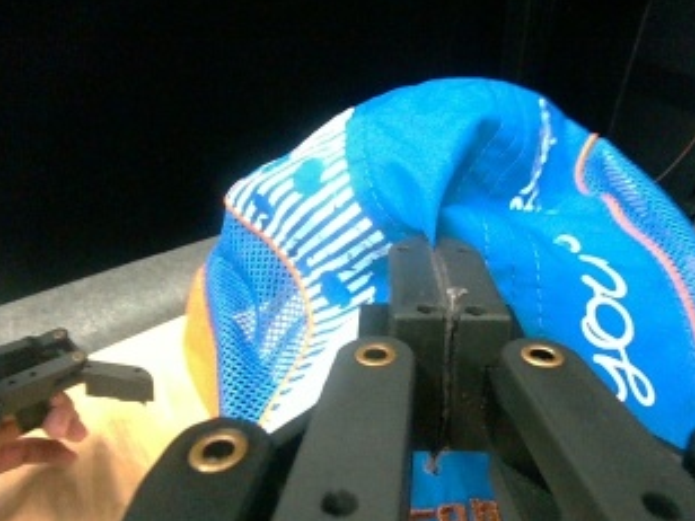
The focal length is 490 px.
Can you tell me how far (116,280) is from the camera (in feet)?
4.28

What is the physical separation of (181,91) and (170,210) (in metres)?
0.31

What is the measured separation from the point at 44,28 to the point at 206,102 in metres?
0.31

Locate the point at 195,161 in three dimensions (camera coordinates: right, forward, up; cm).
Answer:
(-35.3, 116.9, 23.3)

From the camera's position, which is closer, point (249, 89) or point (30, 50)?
point (30, 50)

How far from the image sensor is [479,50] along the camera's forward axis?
127.7 cm

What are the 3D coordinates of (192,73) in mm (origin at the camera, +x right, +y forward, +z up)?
(-320, 1039, 391)

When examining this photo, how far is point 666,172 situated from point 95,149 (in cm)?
141.9

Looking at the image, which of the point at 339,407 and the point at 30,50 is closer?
the point at 339,407

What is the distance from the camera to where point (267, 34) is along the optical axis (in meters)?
1.05

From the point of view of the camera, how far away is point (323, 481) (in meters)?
0.05

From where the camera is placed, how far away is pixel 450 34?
1.22 m

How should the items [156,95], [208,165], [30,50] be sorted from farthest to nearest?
1. [208,165]
2. [156,95]
3. [30,50]

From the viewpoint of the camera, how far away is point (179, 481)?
0.177 feet

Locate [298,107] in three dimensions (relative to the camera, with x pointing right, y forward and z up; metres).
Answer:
(-0.115, 1.184, 0.369)

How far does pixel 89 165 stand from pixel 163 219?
0.22 meters

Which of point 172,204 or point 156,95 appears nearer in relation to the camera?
point 156,95

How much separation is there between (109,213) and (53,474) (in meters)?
0.91

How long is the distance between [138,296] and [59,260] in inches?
7.56

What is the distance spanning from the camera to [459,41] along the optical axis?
1.24 m

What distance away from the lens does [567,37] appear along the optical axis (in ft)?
4.17

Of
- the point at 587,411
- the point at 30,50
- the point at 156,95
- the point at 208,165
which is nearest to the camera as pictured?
the point at 587,411

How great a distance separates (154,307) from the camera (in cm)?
122.2
